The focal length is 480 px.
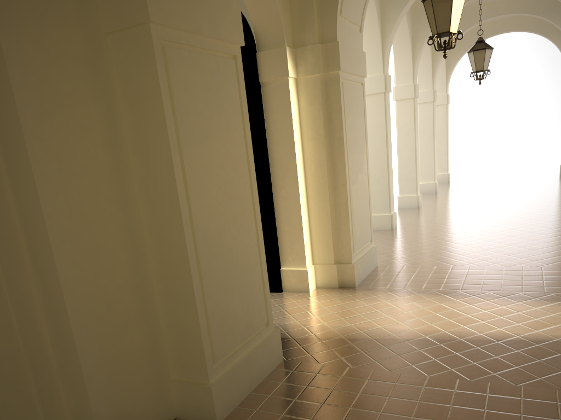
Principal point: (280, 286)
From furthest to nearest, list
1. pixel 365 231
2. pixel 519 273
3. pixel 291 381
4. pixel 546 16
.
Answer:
pixel 546 16 → pixel 365 231 → pixel 519 273 → pixel 291 381

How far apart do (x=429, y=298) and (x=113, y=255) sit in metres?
5.14

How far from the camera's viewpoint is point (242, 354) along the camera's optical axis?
517cm

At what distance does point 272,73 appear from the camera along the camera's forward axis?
299 inches

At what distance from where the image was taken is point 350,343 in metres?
6.20

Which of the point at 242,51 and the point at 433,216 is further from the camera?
the point at 433,216

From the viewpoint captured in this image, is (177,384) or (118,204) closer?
(118,204)

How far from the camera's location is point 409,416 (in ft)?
14.7

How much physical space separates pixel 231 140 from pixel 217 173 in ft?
1.44

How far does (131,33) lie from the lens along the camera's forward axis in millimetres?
3840

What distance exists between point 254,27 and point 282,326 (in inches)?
184

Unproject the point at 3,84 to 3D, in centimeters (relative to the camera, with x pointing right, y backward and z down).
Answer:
(-188, -325, -137)

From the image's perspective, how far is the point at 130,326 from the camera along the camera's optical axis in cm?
428

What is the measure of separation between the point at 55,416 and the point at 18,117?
233 cm

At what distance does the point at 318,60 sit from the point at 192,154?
4.26m

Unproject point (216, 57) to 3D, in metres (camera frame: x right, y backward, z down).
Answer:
(-0.61, -4.56, -2.18)

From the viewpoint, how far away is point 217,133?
4.62 metres

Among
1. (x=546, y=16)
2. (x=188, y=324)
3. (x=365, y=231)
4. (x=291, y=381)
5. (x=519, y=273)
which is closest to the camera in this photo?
(x=188, y=324)

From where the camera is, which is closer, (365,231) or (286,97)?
(286,97)

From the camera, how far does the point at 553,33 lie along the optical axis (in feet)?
64.3

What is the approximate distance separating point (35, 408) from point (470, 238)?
32.8 ft

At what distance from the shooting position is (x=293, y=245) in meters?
8.40

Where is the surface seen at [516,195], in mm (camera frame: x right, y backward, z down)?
(8252, -16747, -3179)
